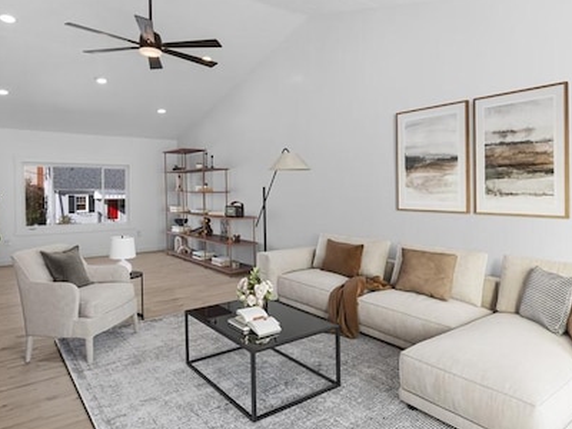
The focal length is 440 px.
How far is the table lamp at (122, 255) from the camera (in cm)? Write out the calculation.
Opposite edges: (128, 235), (128, 272)
Real span ≈ 36.6 cm
Span in pixels = 272 − 235 = 37 px
Depth = focal length × real span / span in pixels = 440 × 36.6 / 37 = 435.2 cm
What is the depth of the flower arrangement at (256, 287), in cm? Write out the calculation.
Opposite edges: (242, 277), (266, 304)
Real span ≈ 25.7 cm
Span in pixels = √((266 − 242)² + (304 − 277)²) = 36 px
Depth = focal length × real span / span in pixels = 440 × 25.7 / 36 = 314.1 cm
